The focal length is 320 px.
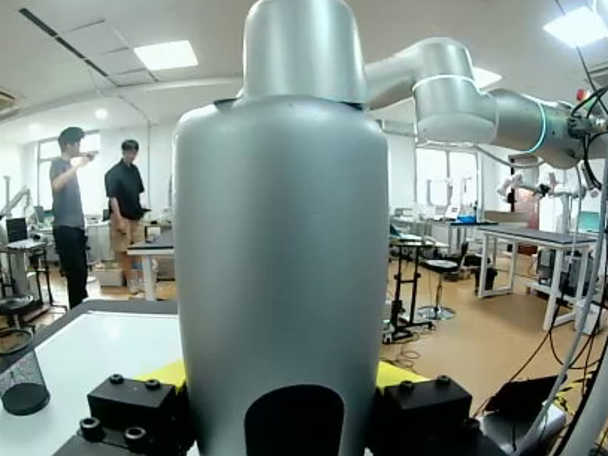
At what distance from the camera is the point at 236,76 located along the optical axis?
3583 mm

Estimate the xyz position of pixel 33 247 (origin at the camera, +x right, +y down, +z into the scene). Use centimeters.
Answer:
(-214.1, 12.0, 183.0)

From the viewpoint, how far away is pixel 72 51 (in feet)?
6.95

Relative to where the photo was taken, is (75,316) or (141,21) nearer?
(75,316)

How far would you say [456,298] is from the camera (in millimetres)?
3040

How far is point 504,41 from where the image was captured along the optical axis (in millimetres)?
2245

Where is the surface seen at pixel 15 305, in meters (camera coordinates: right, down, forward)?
(-1.741, 0.446, 1.271)

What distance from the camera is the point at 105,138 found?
474.9 cm

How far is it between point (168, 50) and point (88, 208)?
361.0cm

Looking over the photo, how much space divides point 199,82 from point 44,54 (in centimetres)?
199.9

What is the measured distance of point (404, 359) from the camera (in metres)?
1.87

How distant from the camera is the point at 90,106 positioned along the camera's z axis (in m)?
3.54

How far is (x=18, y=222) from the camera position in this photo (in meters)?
1.98

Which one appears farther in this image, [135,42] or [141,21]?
[135,42]

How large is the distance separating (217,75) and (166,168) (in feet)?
6.86

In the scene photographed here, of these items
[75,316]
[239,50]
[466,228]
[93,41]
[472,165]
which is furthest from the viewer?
[472,165]

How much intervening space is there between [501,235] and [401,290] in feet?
3.90
